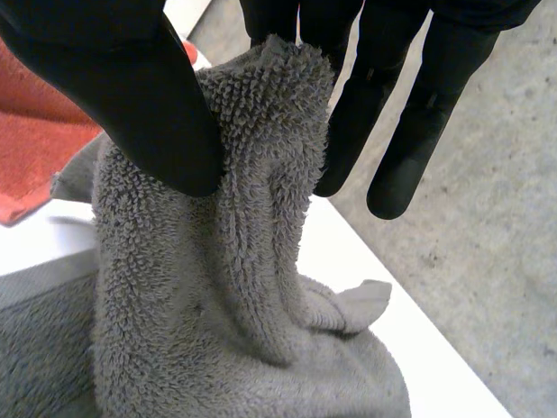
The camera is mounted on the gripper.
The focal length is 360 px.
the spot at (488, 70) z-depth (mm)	569
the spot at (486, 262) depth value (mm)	567
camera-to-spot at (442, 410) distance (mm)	399
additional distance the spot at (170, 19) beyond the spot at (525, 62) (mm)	295
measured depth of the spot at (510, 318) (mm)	549
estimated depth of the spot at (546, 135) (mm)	529
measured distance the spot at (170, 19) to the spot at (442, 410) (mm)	923
